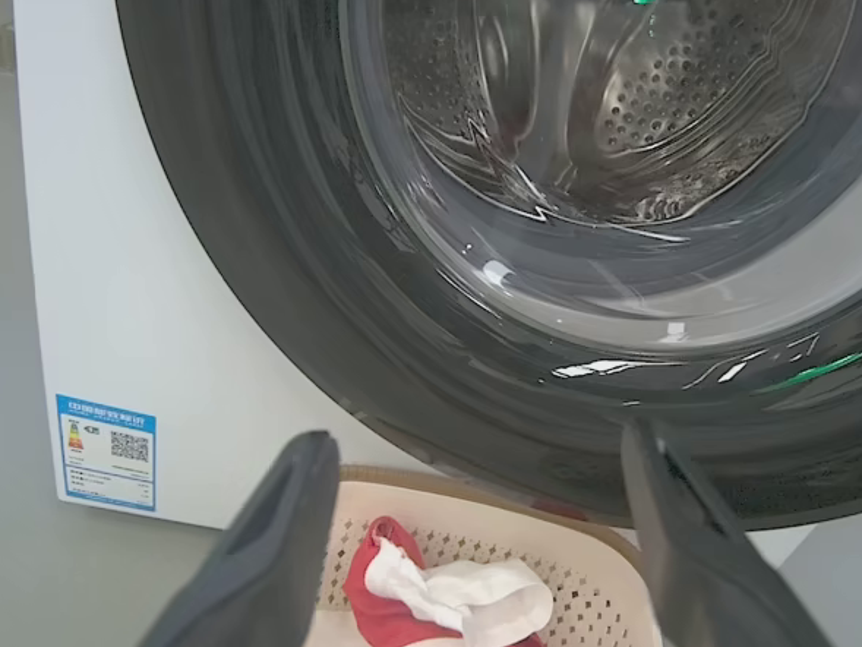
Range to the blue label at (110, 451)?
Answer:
Approximately 49.7 centimetres
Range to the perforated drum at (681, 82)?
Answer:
Approximately 38.2 centimetres
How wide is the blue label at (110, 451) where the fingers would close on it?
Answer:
Approximately 6.9 centimetres
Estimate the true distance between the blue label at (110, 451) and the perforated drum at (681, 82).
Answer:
Approximately 44.8 centimetres
